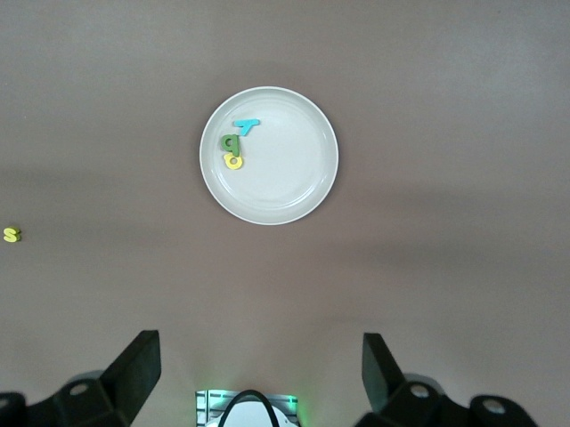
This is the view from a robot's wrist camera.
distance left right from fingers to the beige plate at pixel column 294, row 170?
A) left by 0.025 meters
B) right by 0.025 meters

B) right by 0.025 meters

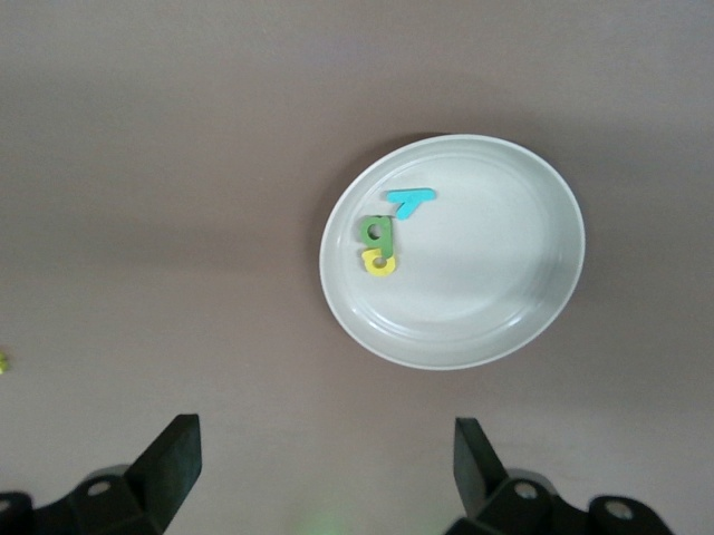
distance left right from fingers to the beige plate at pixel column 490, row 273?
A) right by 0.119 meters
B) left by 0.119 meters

A) right by 0.119 meters

